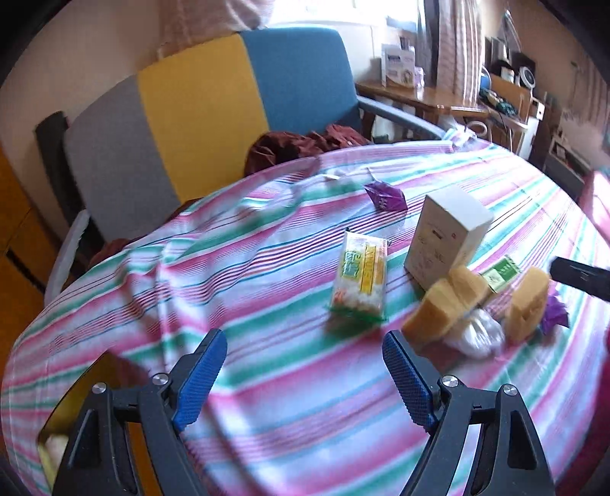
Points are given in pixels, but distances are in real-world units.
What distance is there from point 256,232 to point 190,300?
0.390ft

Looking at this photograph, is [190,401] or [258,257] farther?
[258,257]

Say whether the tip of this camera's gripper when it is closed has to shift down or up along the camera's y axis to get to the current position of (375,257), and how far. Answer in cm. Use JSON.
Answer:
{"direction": "up", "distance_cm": 4.4}

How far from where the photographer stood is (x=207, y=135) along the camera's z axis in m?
0.634

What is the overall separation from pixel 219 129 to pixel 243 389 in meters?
0.755

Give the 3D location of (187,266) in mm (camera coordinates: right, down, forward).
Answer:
(-152, 0, 281)

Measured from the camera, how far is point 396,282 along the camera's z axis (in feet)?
0.771

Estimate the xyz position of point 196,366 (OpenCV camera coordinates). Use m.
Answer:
(-0.043, 0.040, 0.081)

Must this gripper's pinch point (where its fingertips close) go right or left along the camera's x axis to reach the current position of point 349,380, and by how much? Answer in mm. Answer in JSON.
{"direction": "right", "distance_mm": 39}

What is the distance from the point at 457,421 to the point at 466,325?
0.472ft

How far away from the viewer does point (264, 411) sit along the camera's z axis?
168mm

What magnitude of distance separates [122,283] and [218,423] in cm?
25.5

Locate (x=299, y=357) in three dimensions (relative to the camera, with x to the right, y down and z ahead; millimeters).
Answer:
(-4, 80, 197)

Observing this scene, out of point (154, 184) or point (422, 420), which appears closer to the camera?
point (422, 420)

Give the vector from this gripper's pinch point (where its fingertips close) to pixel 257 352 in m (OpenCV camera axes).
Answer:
(-0.043, 0.044, 0.073)

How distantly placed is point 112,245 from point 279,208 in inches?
24.07

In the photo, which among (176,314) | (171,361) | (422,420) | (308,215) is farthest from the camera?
(308,215)

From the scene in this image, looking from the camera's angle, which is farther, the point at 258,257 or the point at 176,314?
the point at 258,257

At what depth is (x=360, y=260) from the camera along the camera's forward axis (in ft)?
0.760

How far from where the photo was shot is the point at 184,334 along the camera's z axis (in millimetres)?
206

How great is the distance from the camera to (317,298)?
232 mm

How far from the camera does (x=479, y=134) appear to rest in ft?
2.357

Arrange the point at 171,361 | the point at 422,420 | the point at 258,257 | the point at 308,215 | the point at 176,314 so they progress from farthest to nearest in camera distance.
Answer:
the point at 308,215, the point at 258,257, the point at 176,314, the point at 171,361, the point at 422,420

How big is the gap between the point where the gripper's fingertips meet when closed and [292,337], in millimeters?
85

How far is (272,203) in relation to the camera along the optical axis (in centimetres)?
30.5

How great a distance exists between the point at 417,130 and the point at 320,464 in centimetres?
78.4

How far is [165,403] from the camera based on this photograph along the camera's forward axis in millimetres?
61
